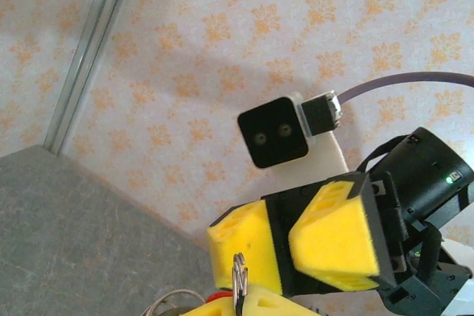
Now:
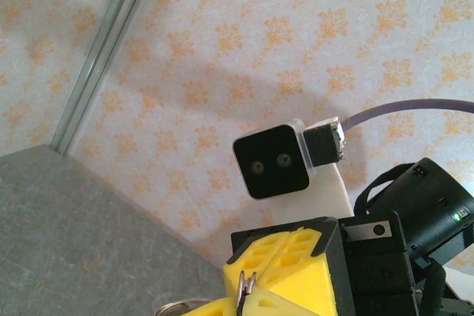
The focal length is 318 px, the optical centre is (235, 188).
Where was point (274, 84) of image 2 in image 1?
[265, 73]
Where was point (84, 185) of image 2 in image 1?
[80, 184]
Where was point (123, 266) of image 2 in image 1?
[124, 262]
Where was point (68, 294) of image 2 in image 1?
[71, 293]
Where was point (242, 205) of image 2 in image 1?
[238, 195]
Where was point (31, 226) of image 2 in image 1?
[31, 228]
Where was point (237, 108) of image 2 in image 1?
[228, 100]
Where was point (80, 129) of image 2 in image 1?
[73, 128]
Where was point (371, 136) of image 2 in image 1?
[363, 121]
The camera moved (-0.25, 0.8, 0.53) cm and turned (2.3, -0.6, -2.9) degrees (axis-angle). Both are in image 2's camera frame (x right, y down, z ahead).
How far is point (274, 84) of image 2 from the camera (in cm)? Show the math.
In image 1: (265, 73)
Lens distortion: small
Without the rotation = (265, 73) rotated by (-2.3, 0.6, 2.9) degrees = (273, 89)
Parallax in y = 89 - 84 = 5 px, too small to triangulate
Depth by eye ≈ 60.9 cm
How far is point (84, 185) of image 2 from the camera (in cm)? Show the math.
In image 1: (80, 184)
Lens distortion: small
Without the rotation = (80, 184) rotated by (-2.3, 0.6, 2.9) degrees = (84, 189)
Parallax in y = 189 - 185 = 4 px, too small to triangulate
Depth by eye ≈ 66.7 cm
